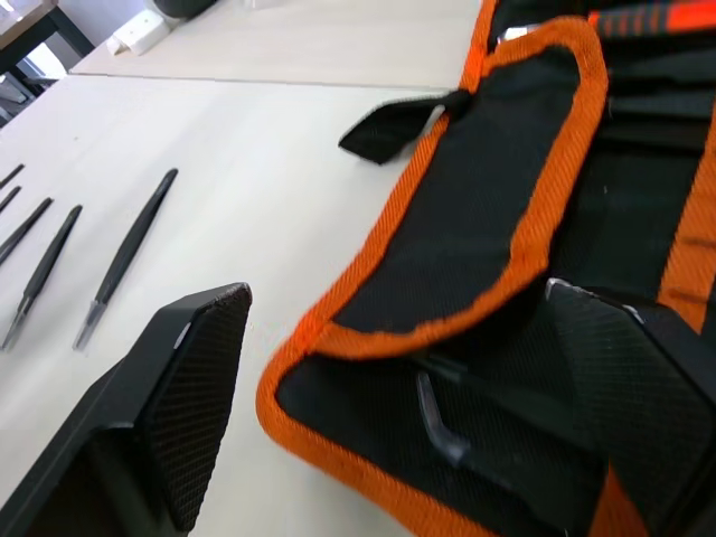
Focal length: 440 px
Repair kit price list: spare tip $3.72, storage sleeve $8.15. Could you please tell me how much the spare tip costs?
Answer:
$3.72
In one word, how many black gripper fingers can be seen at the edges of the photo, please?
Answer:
Two
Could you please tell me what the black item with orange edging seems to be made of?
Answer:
Woven fabric
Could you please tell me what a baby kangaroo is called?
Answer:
A joey
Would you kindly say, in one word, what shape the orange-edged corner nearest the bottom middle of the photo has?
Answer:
Rounded
Range to the spot at pixel (x=436, y=453)?
Answer:
I'd estimate 105 millimeters.
Nearer to camera: the table at (x=124, y=252), or the spot at pixel (x=169, y=30)?
Answer:
The table at (x=124, y=252) is nearer.
Depth of the spot at pixel (x=685, y=196) from the viewer?
Answer:
The camera is 119 millimeters from the spot at pixel (x=685, y=196).
